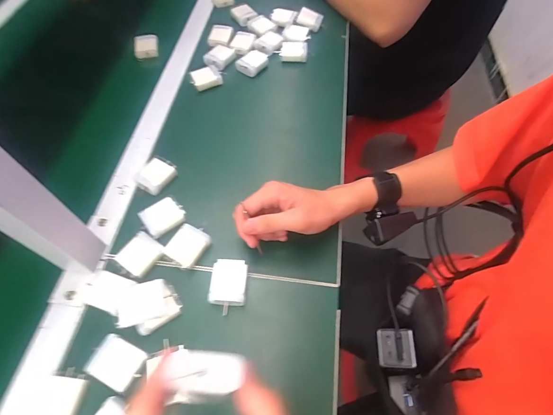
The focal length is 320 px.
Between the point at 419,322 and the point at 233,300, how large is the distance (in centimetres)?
25.4

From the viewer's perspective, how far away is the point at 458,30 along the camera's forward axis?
0.732m

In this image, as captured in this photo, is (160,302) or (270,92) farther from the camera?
(270,92)

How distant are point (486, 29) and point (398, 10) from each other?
31.9 centimetres

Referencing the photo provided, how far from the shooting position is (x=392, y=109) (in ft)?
2.857

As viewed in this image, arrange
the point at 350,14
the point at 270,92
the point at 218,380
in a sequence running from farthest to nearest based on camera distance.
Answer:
the point at 350,14 > the point at 270,92 > the point at 218,380

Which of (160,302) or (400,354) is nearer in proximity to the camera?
(160,302)

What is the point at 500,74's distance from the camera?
5.054ft

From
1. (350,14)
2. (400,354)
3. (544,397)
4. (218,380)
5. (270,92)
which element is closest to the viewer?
(218,380)

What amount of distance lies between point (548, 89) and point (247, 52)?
46.5cm

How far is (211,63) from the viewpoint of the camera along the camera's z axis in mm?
583

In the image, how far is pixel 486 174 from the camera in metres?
0.400

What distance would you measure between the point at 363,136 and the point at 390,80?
242 millimetres

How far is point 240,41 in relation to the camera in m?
0.612

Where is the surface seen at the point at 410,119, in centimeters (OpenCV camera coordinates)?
(42.0, -27.6, 99.0)

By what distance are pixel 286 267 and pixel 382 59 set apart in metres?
0.570

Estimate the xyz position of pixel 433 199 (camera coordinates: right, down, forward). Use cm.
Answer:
(21.6, -1.1, 43.6)

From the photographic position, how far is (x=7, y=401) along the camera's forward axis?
0.324 m

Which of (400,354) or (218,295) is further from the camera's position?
(400,354)

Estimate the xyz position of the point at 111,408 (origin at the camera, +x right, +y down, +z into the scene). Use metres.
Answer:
(-0.163, 0.199, 0.313)

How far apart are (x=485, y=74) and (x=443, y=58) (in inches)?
47.45

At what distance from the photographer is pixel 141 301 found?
0.347 m

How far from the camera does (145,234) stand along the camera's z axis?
40.4 cm
